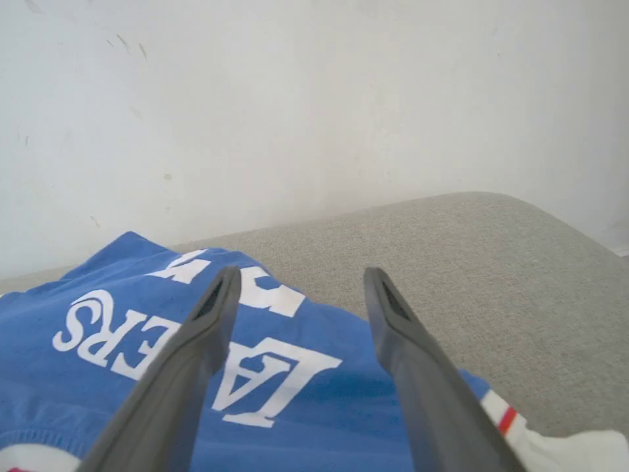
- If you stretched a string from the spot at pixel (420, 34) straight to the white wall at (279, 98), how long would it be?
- approx 7.4 inches
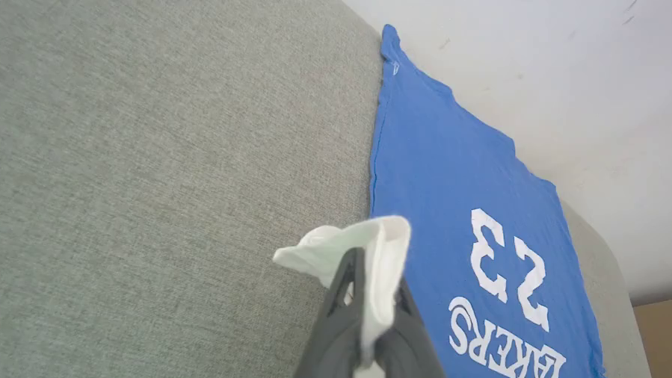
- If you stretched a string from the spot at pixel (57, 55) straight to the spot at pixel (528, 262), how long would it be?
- approx 16.1 inches
